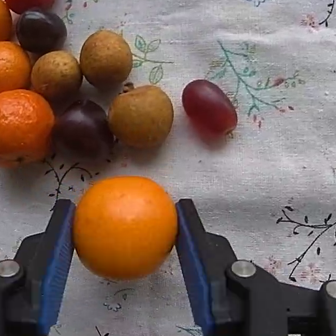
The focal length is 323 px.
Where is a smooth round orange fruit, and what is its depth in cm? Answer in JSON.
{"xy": [124, 228], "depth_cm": 9.9}
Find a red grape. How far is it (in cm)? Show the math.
Position in the image: (208, 106)
Edges: (192, 81), (225, 135)
Apparent size = sqrt((225 - 192)**2 + (135 - 81)**2) = 63 px
Actual size ~ 2.7 cm
Distance from the camera = focal length * actual size / apparent size = 323 * 2.7 / 63 = 13.8 cm
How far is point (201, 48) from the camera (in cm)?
14.8
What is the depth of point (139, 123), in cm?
12.8
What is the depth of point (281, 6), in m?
0.138
